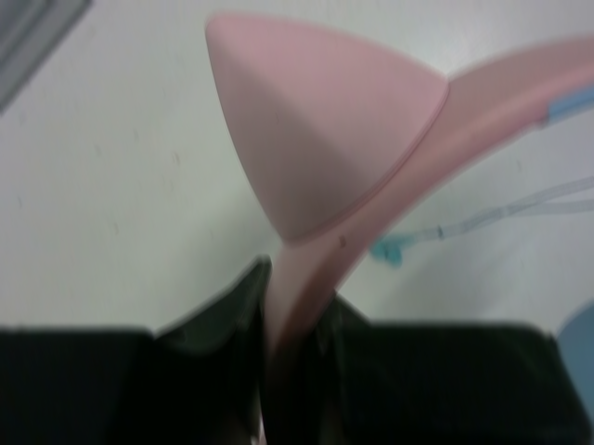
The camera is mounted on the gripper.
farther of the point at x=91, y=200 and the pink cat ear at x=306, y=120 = the point at x=91, y=200
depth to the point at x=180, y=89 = 34.8 cm
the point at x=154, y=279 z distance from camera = 37.9 cm
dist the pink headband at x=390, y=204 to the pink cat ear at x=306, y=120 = 2.4 cm
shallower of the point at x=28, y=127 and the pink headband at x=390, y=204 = the pink headband at x=390, y=204
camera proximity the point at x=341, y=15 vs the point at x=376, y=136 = the point at x=376, y=136
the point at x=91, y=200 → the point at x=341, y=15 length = 30.6 cm
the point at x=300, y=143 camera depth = 7.4 cm
